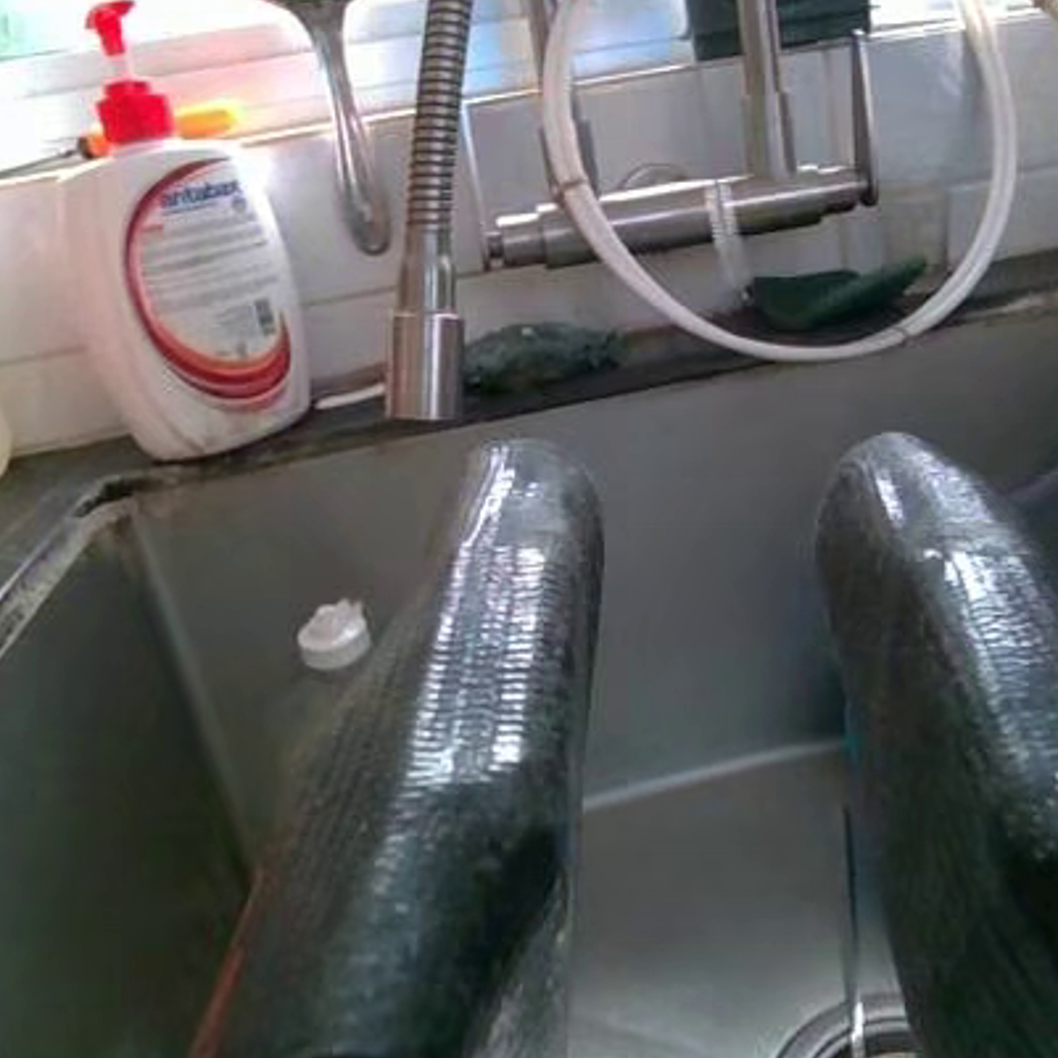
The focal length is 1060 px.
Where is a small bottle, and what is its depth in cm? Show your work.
Position in the image: (186, 302)
Edge pixels: (111, 2), (223, 450)
Apparent span = √((223 - 111)² + (450 - 2)²) = 462 px
True span ≈ 19.1 cm
Distance from the camera = focal length × true span / apparent span = 1060 × 19.1 / 462 = 43.8 cm
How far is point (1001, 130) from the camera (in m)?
0.528
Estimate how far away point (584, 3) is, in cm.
45.5
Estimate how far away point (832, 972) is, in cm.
43.0
